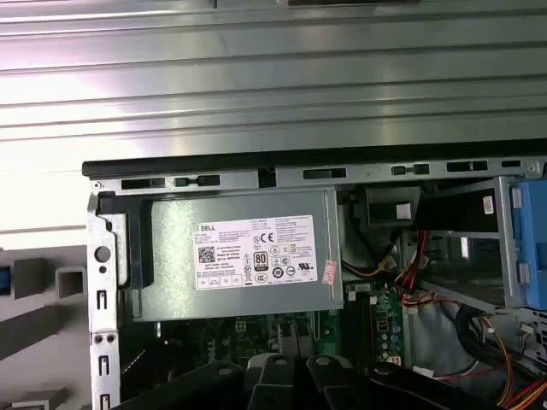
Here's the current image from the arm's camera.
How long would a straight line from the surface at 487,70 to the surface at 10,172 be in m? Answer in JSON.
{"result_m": 0.560}

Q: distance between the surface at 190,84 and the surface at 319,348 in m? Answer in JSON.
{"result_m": 0.324}

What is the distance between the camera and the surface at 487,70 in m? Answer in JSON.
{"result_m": 0.395}

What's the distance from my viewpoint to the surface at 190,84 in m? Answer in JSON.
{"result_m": 0.383}

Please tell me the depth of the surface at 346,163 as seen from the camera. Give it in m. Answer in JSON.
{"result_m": 0.211}

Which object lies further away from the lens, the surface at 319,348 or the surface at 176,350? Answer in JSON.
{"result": "surface at 319,348"}

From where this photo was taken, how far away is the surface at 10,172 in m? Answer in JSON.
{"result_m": 0.372}

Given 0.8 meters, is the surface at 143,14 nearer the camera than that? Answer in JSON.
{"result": true}

